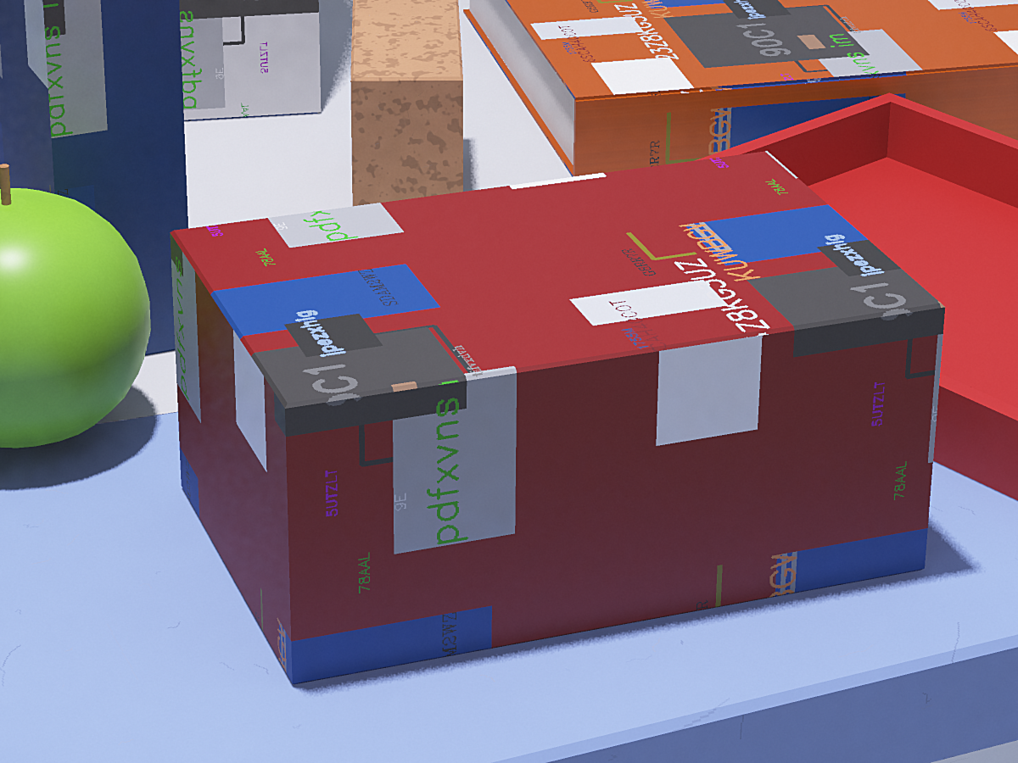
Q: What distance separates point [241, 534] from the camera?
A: about 71.9 cm
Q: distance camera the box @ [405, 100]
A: about 88.0 cm
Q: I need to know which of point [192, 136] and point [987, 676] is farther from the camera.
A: point [192, 136]
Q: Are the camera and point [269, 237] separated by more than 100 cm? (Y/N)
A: N
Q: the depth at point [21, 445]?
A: about 78.0 cm
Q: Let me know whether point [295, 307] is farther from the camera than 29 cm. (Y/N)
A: Y
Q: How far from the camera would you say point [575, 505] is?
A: about 69.8 cm
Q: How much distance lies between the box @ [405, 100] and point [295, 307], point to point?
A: about 18.7 cm
